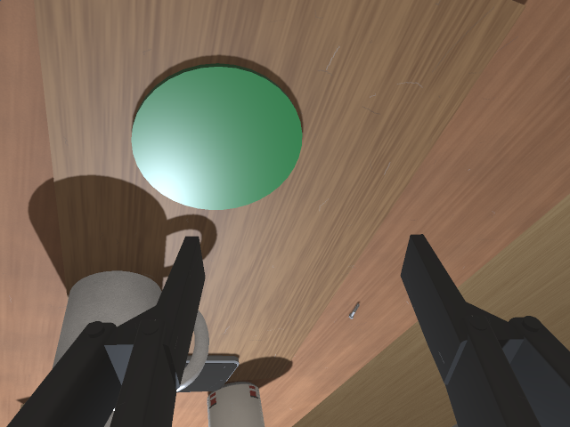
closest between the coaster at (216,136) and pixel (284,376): The coaster at (216,136)
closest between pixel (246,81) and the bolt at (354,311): Pixel (246,81)
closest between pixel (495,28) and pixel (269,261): Pixel (495,28)
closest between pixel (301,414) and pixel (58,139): Pixel (58,139)
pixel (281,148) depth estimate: 9 inches
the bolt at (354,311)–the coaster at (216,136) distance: 10 inches
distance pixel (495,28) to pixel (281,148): 5 inches
